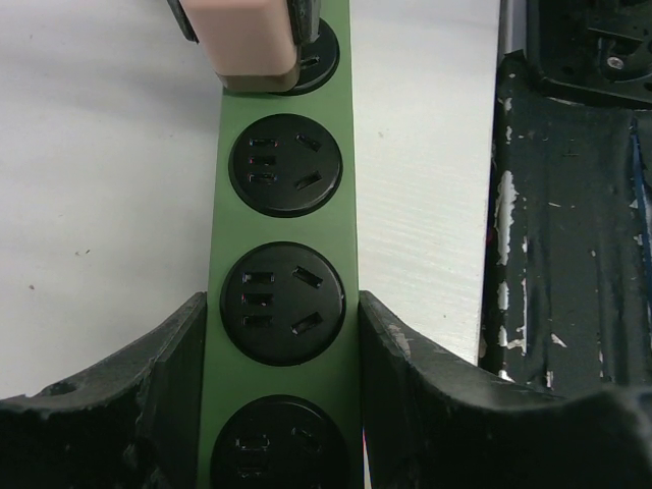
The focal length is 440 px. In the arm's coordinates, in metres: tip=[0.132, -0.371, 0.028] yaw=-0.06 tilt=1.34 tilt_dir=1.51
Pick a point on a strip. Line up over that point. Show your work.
Strip: pixel (283, 218)
Where the gripper would land: (284, 300)
Offset right in the image: about 0.000 m
Offset up in the image: about 0.019 m
Image right, in the arm's axes = (cos(yaw), sin(yaw)) = (cos(-0.06), sin(-0.06)) = (0.998, -0.060)
Image up, in the arm's axes = (-sin(yaw), cos(yaw)) = (0.060, 0.998)
Move = offset right * image right + offset up * image up = 0.000 * (0.998, -0.060) + 0.019 * (0.060, 0.998) = (0.001, 0.019) m
New position = tip + move = (0.132, -0.371) + (0.001, 0.019) = (0.133, -0.352) m
Distance to move = sqrt(0.001^2 + 0.019^2) = 0.019 m
Already lined up (within 0.02 m)? 0.019 < 0.02, so yes
